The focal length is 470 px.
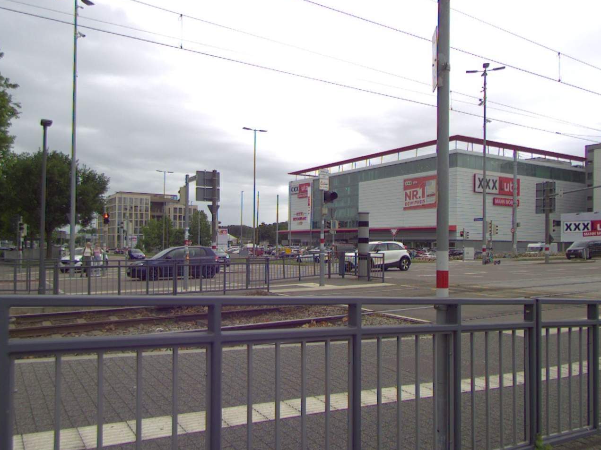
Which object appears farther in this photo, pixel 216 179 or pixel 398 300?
pixel 216 179

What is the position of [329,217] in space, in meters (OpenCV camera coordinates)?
(2.01, -0.50, 34.25)

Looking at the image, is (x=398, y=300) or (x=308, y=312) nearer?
(x=308, y=312)

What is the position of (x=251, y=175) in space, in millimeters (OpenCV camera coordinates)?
(-4676, -4466, 43940)

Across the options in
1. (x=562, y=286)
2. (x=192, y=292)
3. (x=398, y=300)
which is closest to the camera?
(x=398, y=300)

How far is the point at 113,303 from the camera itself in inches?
396

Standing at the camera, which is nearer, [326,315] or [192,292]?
[326,315]

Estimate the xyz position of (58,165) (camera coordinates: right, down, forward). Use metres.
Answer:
(-23.61, -5.57, 43.33)

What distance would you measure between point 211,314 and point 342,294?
12.9ft

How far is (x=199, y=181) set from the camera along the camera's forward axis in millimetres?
29375

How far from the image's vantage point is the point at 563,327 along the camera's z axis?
7.78 m

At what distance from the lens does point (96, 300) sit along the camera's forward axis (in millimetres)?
10204

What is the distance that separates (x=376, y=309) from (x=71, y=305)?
6.62 m

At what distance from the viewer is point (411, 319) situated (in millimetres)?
8815

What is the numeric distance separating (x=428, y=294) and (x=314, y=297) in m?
3.06

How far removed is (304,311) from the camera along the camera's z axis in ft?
32.6

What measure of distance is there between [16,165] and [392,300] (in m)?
43.3

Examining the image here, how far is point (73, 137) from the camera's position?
2276 cm

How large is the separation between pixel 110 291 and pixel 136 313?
141 inches

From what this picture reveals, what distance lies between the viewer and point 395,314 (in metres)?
8.95

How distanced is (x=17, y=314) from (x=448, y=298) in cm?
955

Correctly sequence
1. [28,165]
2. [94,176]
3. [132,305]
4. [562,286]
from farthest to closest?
1. [94,176]
2. [28,165]
3. [562,286]
4. [132,305]

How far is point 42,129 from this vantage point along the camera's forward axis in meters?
12.2
